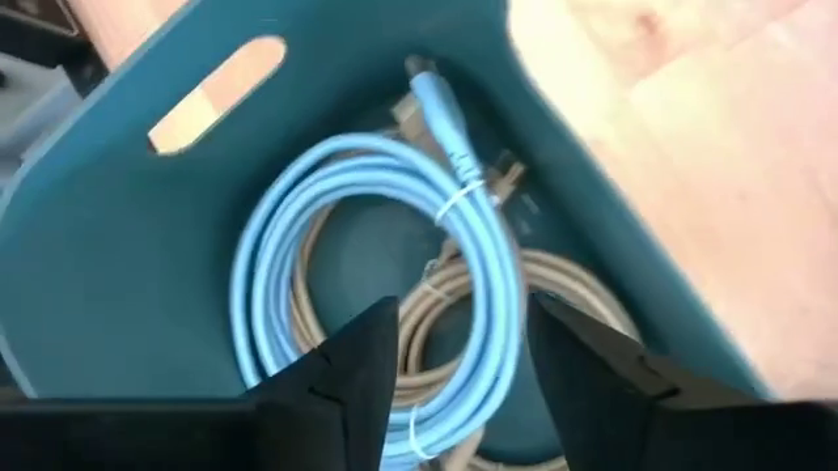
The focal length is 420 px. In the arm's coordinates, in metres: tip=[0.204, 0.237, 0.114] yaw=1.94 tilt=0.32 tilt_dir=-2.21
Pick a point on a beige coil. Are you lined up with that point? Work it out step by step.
Beige coil: at (571, 283)
Spot straight below the gripper: (473, 274)
Offset right in the picture ~ 0.042 m
Offset up in the picture ~ -0.008 m
Picture right, in the arm's axes = (cos(yaw), sin(yaw)) = (cos(1.94), sin(1.94)) = (-0.361, 0.933)
Picture up, in the arm's axes = (-sin(yaw), cos(yaw)) = (-0.933, -0.361)
Move = offset right * picture right + offset up * picture up = 0.042 * (-0.361, 0.933) + (-0.008) * (-0.933, -0.361) = (-0.008, 0.042) m
New position = tip + move = (0.204, 0.237) + (-0.008, 0.042) = (0.196, 0.279) m
Distance to move = sqrt((-0.008)**2 + 0.042**2) = 0.043 m
Lined up (within 0.02 m)? 0.043 >= 0.02, so no
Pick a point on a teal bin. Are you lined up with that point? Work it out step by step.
Teal bin: at (156, 249)
Spot straight below the gripper: (473, 274)
Offset right in the picture ~ -0.132 m
Offset up in the picture ~ 0.007 m
Picture right, in the arm's axes = (cos(yaw), sin(yaw)) = (cos(1.94), sin(1.94)) = (-0.361, 0.933)
Picture up, in the arm's axes = (-sin(yaw), cos(yaw)) = (-0.933, -0.361)
Move = offset right * picture right + offset up * picture up = -0.132 * (-0.361, 0.933) + 0.007 * (-0.933, -0.361) = (0.041, -0.126) m
New position = tip + move = (0.204, 0.237) + (0.041, -0.126) = (0.245, 0.111) m
Distance to move = sqrt(0.041**2 + (-0.126)**2) = 0.133 m
Lined up (within 0.02 m)? 0.133 >= 0.02, so no
